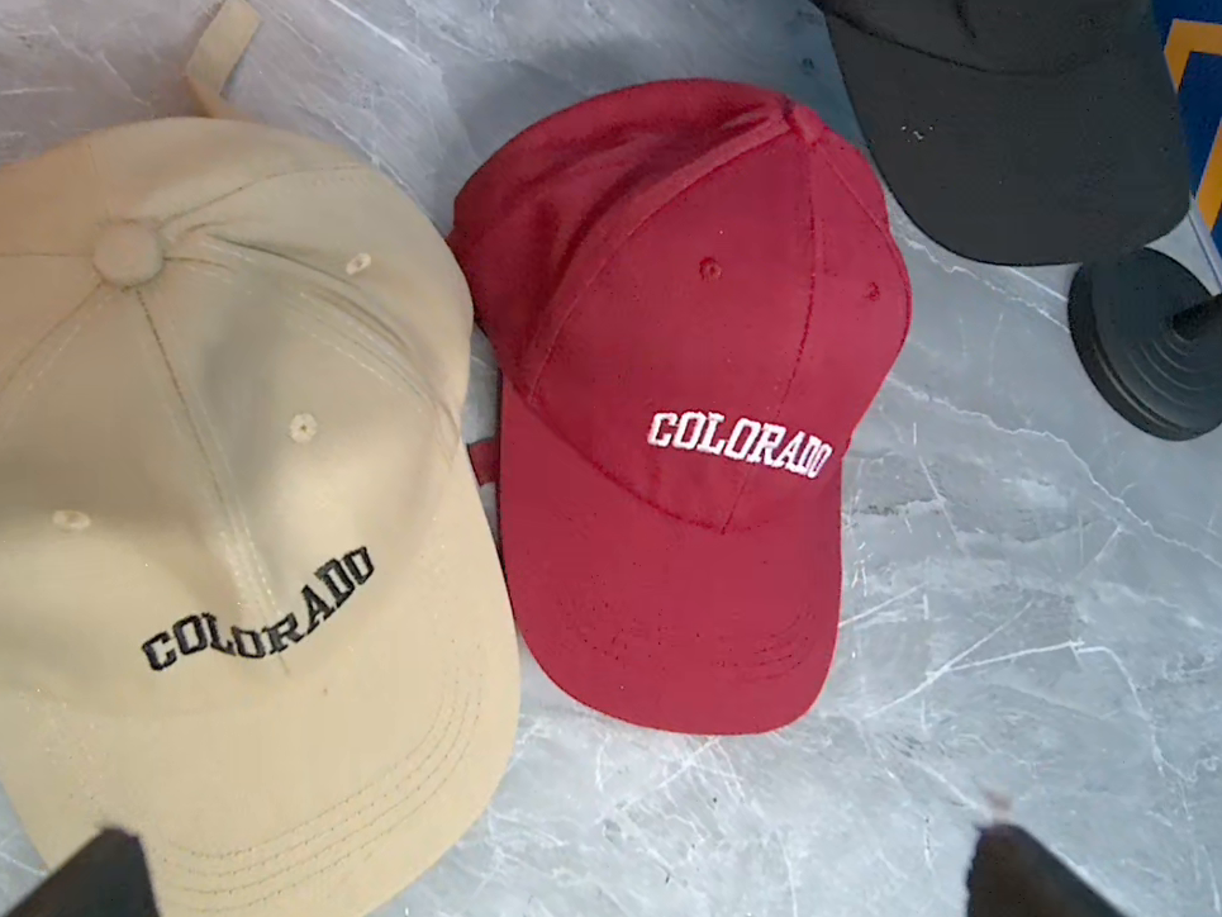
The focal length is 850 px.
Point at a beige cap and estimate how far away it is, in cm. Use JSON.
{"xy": [165, 505], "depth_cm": 21.9}
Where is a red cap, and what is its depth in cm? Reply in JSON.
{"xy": [671, 241], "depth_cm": 31.2}
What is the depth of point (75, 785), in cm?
27.7
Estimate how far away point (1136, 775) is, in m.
0.423
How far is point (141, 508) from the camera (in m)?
0.218
